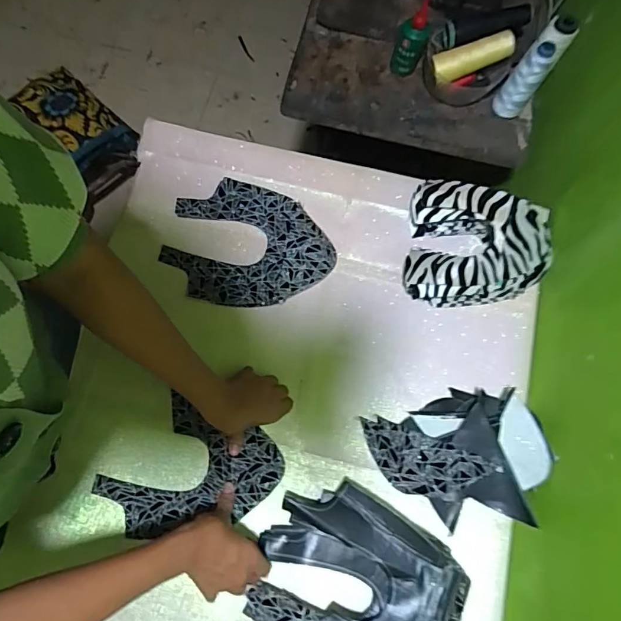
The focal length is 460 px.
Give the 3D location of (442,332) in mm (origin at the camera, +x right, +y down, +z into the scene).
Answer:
(178, 32, 658)

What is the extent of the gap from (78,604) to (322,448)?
1.078 feet

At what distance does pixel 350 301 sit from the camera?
0.66m

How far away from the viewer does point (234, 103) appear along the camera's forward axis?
5.533 feet

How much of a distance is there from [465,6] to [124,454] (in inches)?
34.86

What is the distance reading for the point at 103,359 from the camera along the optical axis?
573mm

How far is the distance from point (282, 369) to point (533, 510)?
33.1 cm

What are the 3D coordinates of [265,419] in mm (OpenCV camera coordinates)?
(-56, 129, 532)

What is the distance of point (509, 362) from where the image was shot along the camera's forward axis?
650mm

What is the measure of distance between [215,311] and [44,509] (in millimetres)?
327

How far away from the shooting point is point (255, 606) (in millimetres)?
506

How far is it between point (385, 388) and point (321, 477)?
144 millimetres

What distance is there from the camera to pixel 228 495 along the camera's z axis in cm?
55.1

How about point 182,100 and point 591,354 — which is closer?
point 591,354

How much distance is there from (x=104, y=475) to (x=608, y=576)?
0.54 m

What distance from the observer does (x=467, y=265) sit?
0.63m

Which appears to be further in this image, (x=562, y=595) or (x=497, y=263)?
(x=497, y=263)

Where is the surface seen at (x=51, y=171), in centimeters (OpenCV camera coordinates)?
(-16.2, -8.7, 26.7)

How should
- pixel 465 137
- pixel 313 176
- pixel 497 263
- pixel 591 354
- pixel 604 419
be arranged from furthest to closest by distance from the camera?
pixel 465 137
pixel 313 176
pixel 497 263
pixel 591 354
pixel 604 419

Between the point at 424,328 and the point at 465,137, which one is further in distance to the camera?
the point at 465,137

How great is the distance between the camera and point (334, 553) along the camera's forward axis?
1.733ft

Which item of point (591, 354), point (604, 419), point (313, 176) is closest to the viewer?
point (604, 419)

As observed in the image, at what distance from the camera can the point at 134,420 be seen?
1.868 feet
